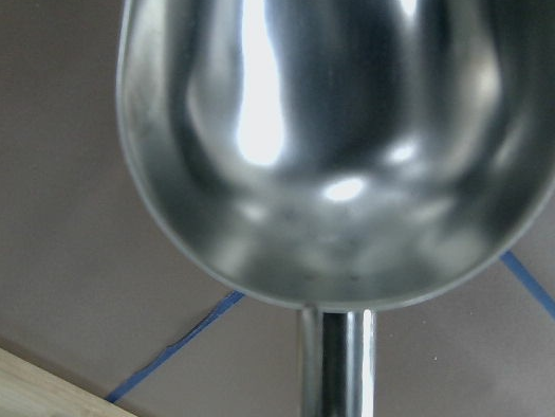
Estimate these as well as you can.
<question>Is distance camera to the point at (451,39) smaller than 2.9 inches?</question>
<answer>no</answer>
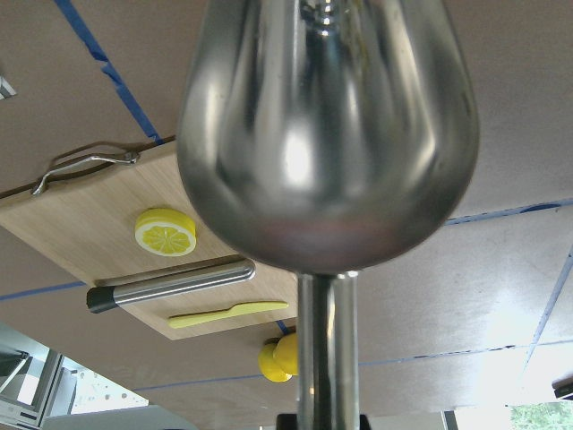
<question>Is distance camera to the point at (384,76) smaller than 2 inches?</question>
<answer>no</answer>
